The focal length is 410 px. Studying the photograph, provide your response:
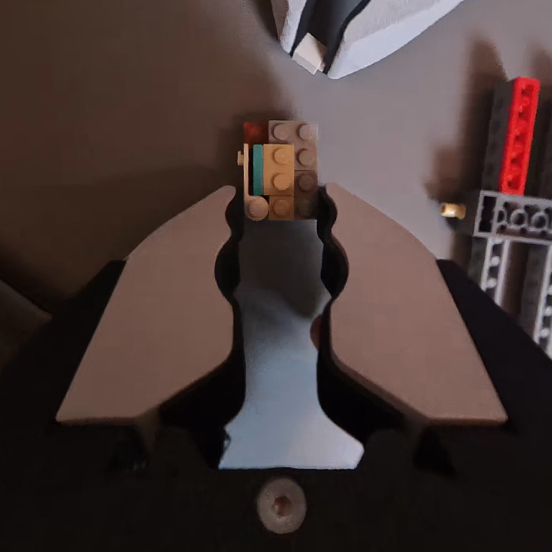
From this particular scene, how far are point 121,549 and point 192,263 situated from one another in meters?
0.06

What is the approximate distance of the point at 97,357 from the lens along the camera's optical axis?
0.07 m

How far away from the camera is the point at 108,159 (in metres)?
0.14

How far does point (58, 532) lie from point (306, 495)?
0.03 metres

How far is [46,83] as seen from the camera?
0.13 m

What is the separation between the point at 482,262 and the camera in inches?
5.84

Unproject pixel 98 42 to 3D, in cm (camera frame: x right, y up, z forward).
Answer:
(-6.0, 8.0, 13.0)

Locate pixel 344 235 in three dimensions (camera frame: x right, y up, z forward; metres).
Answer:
(0.017, 0.011, 0.102)

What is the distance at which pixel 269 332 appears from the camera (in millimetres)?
157

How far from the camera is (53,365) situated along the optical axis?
7.4cm

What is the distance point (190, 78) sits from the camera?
13.5 centimetres

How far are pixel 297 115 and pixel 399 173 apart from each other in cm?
4.4

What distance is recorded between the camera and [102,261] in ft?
0.48

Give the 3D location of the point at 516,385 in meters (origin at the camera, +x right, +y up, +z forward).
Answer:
(0.040, -0.017, 0.070)

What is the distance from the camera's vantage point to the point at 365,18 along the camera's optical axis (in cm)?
10.7
